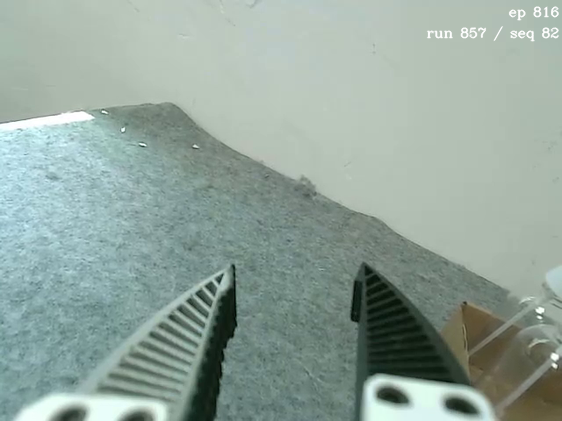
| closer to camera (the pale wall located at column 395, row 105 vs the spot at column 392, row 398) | the spot at column 392, row 398 |
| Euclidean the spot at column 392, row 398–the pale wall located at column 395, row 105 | 15.9 inches |
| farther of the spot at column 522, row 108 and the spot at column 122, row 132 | the spot at column 122, row 132 |
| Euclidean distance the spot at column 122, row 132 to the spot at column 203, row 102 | 4.7 inches |
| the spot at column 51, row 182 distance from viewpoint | 14.5 inches |
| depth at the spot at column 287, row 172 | 20.6 inches |
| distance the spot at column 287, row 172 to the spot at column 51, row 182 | 10.7 inches |
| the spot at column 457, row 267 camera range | 17.9 inches |
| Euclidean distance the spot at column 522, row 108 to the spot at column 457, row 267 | 7.1 inches |
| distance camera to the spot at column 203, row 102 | 21.7 inches |
